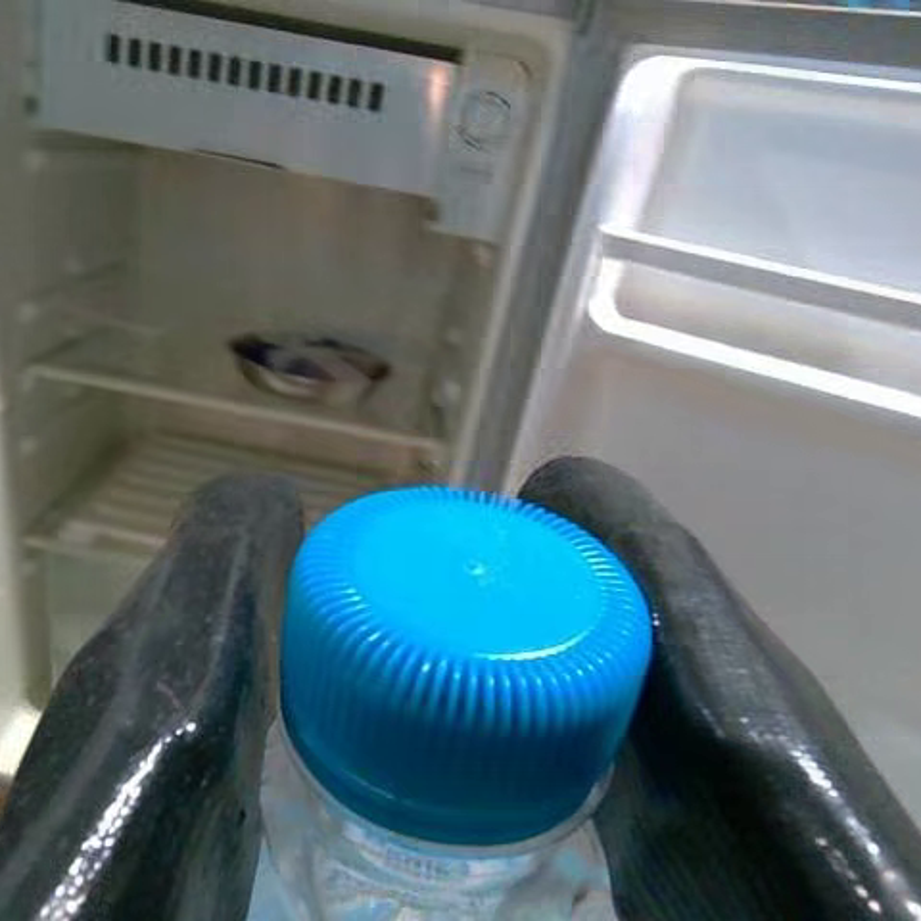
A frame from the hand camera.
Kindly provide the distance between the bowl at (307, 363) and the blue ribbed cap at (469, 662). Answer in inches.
28.6 inches
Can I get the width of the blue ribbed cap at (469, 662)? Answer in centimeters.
3.0 centimeters
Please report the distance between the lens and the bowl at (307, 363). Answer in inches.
30.5 inches
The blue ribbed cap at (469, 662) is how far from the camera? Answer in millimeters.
60 millimeters
